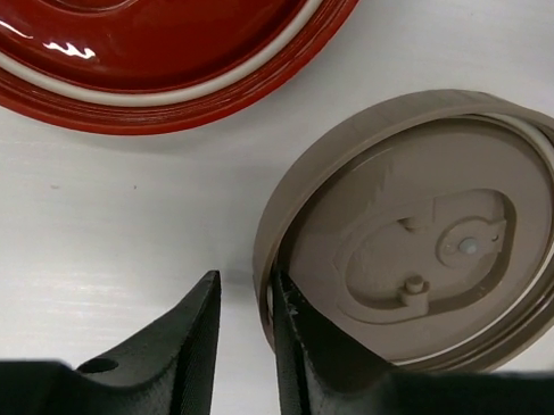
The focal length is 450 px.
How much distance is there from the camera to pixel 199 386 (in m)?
0.10

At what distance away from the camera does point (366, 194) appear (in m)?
0.14

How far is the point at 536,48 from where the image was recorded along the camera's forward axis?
0.13 m

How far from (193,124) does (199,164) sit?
0.02m

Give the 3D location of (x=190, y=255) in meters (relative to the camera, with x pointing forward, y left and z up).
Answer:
(0.145, 0.029, -0.016)

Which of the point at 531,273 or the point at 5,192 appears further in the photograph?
the point at 531,273

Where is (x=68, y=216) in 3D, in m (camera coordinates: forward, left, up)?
(0.131, 0.063, -0.003)

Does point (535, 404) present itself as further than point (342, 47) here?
No

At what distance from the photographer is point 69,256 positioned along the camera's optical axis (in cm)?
13.7

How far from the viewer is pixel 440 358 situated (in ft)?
0.60

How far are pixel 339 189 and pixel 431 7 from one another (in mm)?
55

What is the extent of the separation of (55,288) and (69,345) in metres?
0.03

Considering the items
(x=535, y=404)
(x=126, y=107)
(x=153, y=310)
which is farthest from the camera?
(x=153, y=310)

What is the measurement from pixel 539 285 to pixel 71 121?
0.17m

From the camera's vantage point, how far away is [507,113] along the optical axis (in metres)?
0.13

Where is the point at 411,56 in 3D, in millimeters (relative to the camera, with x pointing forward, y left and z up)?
(127, -37, 42)

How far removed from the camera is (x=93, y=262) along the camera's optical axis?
0.14 metres

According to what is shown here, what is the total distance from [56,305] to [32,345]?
21mm

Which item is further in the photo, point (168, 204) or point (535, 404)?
point (168, 204)

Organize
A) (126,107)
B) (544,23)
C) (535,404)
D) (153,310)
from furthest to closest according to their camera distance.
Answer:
(153,310)
(544,23)
(126,107)
(535,404)

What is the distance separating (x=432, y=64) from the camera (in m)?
0.13

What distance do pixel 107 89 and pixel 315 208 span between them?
0.07 metres

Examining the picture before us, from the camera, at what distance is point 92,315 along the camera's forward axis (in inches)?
5.91
